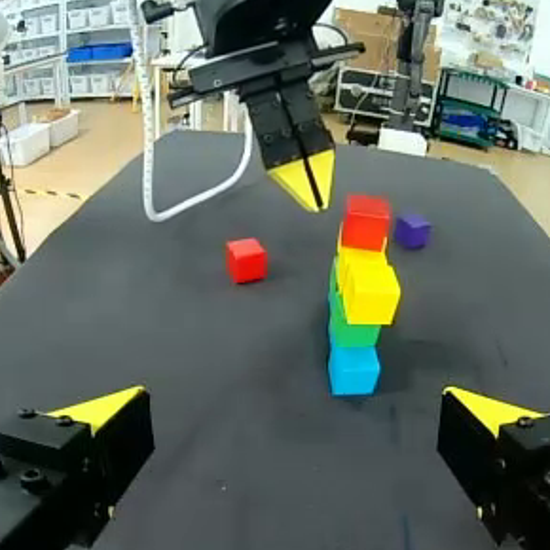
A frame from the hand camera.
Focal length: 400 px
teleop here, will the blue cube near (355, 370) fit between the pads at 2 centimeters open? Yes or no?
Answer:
no
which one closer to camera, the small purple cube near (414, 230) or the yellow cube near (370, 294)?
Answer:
the yellow cube
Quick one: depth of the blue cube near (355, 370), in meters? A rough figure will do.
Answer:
0.27 meters
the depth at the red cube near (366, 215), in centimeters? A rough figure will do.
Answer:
27 centimeters
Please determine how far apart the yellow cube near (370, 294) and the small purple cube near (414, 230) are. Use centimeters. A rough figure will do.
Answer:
23 centimeters
